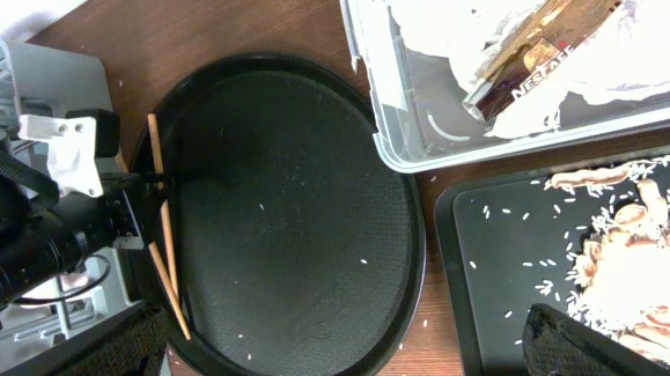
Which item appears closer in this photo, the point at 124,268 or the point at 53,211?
the point at 53,211

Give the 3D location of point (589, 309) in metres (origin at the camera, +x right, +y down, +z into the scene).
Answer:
(0.192, 0.092, 0.278)

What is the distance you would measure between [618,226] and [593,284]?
0.047m

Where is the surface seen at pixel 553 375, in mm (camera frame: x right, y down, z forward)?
(48, 41, 81)

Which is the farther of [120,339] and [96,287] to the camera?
[96,287]

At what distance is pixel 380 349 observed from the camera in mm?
348

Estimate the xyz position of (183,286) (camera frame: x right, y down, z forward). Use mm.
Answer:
(-181, 117, 452)

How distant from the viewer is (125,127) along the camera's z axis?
1.563 ft

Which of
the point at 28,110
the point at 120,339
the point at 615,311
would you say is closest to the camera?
the point at 120,339

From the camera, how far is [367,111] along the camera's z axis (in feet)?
1.089

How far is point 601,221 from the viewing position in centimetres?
27.1

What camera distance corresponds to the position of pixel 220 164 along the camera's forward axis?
41.5 centimetres

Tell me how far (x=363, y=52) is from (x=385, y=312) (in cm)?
23.1

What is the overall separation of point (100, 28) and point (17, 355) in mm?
446

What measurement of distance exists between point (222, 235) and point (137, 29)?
0.276m

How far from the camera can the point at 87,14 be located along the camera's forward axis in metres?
0.494

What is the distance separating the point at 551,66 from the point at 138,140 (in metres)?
0.422

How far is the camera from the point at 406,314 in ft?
1.094

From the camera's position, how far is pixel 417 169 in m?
0.228

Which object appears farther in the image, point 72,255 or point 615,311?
point 72,255

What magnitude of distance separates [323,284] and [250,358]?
132 mm

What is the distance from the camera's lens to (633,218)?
262mm

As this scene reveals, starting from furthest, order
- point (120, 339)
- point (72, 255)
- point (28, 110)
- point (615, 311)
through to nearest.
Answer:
1. point (28, 110)
2. point (72, 255)
3. point (615, 311)
4. point (120, 339)
